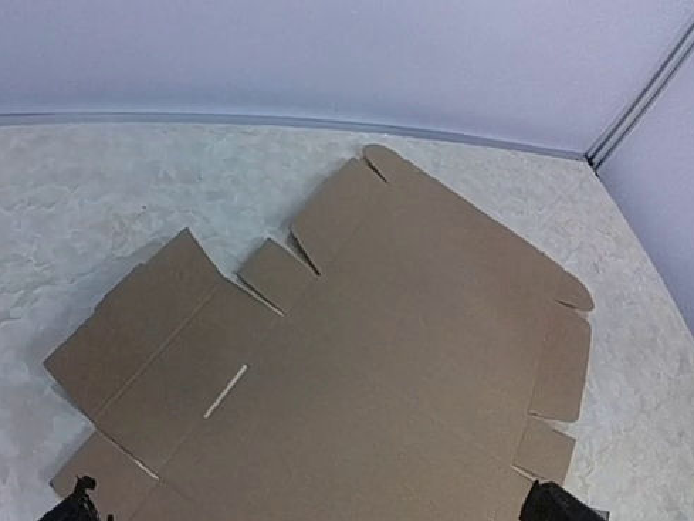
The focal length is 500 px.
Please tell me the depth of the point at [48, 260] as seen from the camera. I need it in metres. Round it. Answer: 0.39
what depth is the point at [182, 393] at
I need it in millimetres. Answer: 369
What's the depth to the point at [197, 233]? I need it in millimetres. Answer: 468
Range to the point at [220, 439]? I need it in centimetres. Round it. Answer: 36
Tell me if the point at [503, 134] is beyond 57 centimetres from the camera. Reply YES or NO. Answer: YES.
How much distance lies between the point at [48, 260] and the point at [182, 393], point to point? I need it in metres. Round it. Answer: 0.17
